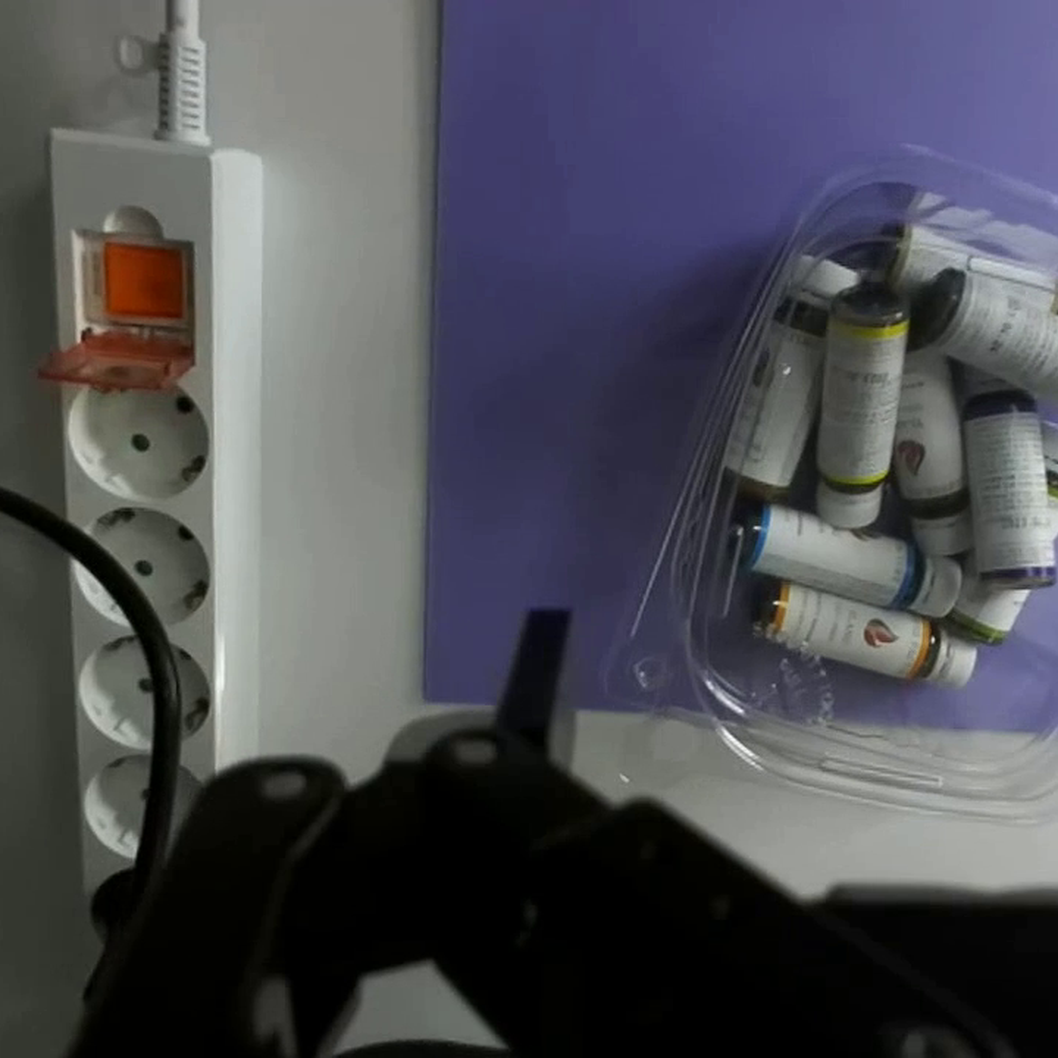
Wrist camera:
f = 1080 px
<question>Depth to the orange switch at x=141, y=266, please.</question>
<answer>31.0 centimetres.</answer>
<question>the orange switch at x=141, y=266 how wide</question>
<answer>2.2 centimetres.</answer>
